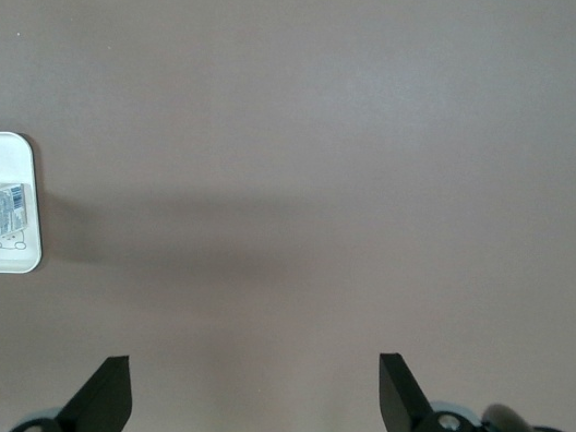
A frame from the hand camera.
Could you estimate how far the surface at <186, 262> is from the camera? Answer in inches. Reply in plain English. Estimated at 25.7 inches.
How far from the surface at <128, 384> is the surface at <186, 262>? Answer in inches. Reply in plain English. Straight line: 20.2 inches.
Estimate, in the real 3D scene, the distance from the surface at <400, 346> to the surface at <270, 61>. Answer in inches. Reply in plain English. Estimated: 18.4 inches.
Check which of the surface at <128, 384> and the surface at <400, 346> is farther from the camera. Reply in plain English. The surface at <400, 346> is more distant.
